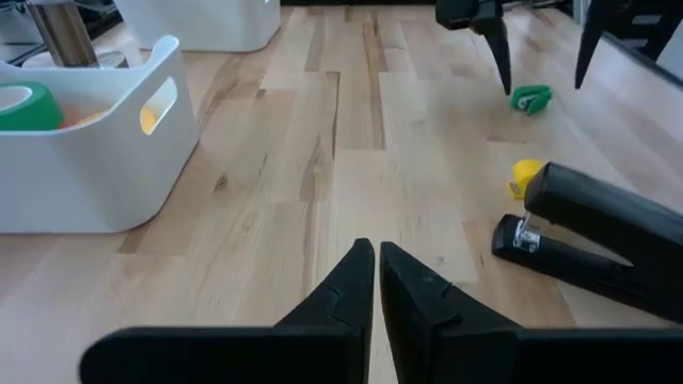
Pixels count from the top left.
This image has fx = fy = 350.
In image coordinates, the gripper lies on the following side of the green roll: right.
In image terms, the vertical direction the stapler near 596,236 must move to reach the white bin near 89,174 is up.
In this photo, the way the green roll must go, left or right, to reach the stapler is right.
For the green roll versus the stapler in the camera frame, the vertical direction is up.
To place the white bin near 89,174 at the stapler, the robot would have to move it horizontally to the right in the image.
